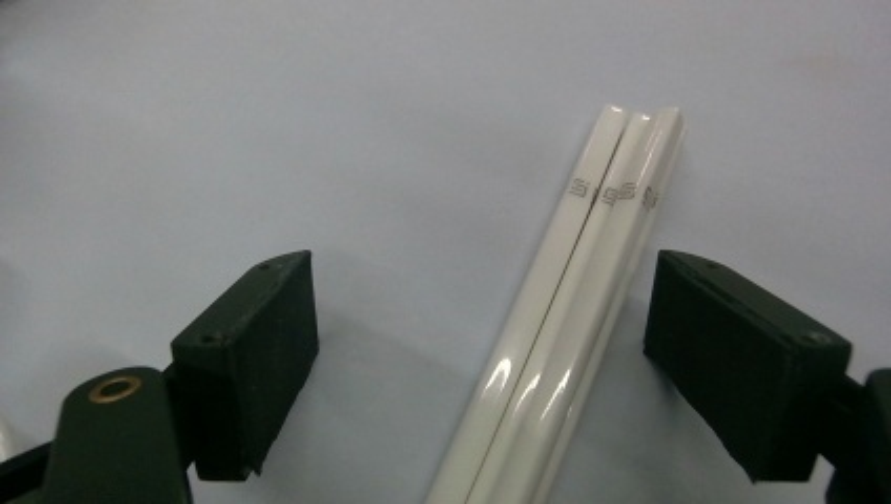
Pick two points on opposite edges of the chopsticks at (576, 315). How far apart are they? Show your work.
Physical size ≈ 2.1 cm
Endpoints: (520, 293), (609, 329)
Size in pixels = √((609 − 520)² + (329 − 293)²) = 96 px
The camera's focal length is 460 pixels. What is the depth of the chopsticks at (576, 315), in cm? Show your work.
Depth = focal length × physical size / size in pixels = 460 × 2.1 / 96 = 10.1 cm
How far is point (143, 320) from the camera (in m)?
0.107
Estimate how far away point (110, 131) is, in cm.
13.5
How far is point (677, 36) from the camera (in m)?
0.153
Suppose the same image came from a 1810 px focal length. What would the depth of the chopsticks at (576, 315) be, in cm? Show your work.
Depth = focal length × physical size / size in pixels = 1810 × 2.1 / 96 = 39.6 cm
